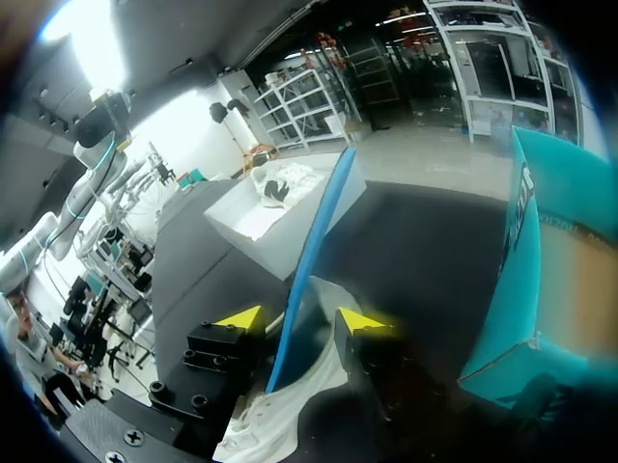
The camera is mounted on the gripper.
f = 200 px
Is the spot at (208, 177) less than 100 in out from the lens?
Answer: No
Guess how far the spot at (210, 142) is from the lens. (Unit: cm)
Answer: 399.4 cm
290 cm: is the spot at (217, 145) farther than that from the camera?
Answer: Yes
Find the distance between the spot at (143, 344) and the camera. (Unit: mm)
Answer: 1311 mm
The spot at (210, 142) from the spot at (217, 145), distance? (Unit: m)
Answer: 0.183 m
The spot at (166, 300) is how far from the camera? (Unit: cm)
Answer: 52.0 cm
